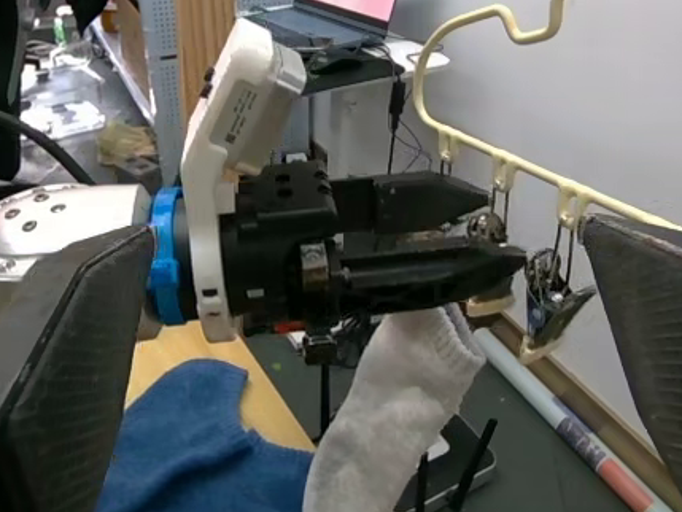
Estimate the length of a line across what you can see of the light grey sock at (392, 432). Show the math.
True size ≈ 4.0 cm
Edges: (344, 405), (424, 451)
Size in the image = sqrt((424 - 344)^2 + (451 - 405)^2) = 92 px
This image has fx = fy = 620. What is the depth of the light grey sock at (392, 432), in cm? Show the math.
Depth = focal length * true size / size in the image = 620 * 4.0 / 92 = 27.0 cm
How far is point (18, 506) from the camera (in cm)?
6.2
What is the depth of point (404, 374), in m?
0.265
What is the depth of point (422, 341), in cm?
25.6
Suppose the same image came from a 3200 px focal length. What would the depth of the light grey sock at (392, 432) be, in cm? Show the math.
Depth = focal length * true size / size in the image = 3200 * 4.0 / 92 = 139.1 cm
